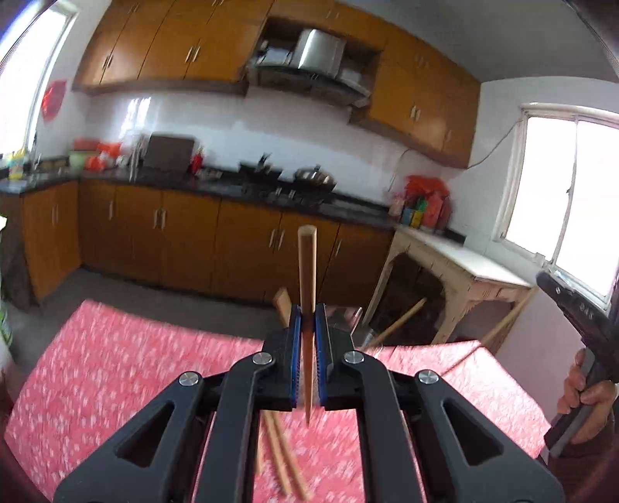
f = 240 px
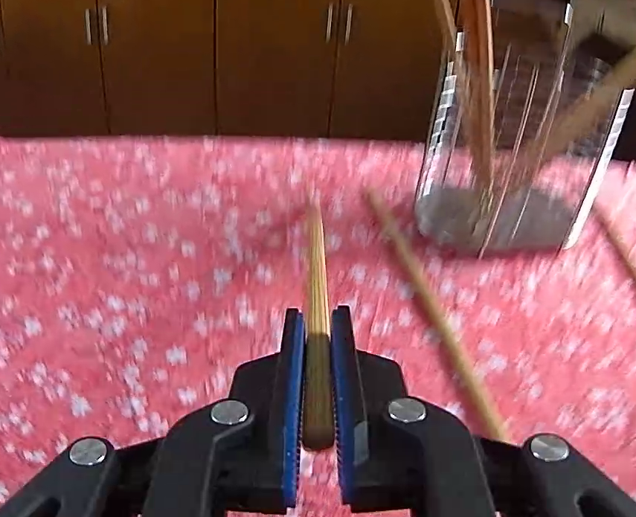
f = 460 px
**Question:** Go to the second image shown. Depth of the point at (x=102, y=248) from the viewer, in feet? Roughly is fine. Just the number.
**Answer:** 1

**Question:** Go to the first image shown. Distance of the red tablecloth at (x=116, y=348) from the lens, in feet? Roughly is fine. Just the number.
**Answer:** 1

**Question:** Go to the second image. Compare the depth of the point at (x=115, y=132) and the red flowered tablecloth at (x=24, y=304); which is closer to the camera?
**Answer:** red flowered tablecloth at (x=24, y=304)

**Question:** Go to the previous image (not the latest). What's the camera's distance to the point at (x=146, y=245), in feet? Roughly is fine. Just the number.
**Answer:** 4

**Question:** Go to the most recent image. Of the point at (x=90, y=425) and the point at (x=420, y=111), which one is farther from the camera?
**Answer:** point at (x=420, y=111)

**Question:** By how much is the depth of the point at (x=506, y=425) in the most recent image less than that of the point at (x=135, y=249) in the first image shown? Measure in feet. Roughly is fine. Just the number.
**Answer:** 4

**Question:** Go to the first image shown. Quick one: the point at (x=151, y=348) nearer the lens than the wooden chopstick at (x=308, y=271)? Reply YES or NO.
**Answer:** NO

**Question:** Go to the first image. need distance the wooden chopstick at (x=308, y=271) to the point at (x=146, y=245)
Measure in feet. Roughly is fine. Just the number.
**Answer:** 5

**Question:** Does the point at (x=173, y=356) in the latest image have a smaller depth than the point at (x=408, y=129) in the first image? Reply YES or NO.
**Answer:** YES

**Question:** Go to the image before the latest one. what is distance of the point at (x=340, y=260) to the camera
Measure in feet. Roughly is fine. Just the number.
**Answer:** 5

